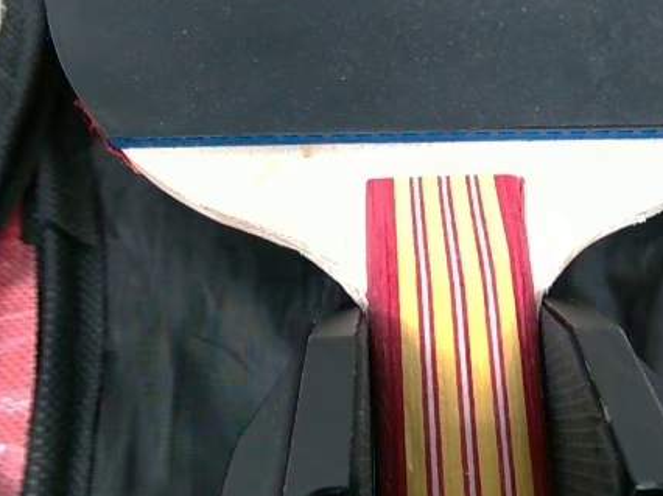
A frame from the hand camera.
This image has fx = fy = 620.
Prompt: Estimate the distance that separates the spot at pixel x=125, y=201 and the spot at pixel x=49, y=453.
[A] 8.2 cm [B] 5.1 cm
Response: [B] 5.1 cm

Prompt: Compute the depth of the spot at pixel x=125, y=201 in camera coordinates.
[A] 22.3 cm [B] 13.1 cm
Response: [B] 13.1 cm

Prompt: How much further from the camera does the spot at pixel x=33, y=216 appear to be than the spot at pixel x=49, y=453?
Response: 2.0 cm

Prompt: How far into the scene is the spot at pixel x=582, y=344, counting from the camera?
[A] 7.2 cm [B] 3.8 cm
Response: [A] 7.2 cm

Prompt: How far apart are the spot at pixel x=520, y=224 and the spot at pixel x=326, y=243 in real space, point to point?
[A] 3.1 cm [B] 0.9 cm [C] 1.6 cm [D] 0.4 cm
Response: [A] 3.1 cm

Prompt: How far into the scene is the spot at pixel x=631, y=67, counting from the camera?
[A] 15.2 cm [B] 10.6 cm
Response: [B] 10.6 cm

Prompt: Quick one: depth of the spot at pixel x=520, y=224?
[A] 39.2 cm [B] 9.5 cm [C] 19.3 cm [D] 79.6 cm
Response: [B] 9.5 cm

